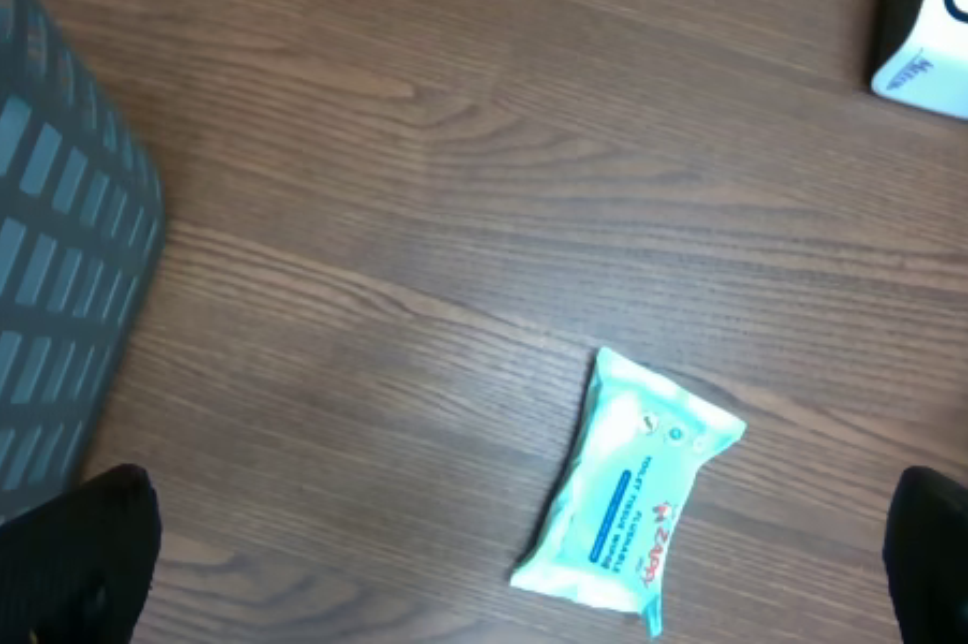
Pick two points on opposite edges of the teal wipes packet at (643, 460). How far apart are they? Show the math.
Physical span ≈ 12.3 cm
Edges: (588, 603), (674, 383)
Apparent span = √((674 - 588)² + (603 - 383)²) = 236 px
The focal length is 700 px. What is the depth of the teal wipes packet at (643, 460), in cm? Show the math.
Depth = focal length × physical span / apparent span = 700 × 12.3 / 236 = 36.5 cm
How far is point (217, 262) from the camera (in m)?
0.397
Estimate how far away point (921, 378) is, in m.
0.420
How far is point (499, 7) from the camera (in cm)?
44.7
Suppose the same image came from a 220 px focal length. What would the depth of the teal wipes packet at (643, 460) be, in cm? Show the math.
Depth = focal length × physical span / apparent span = 220 × 12.3 / 236 = 11.5 cm
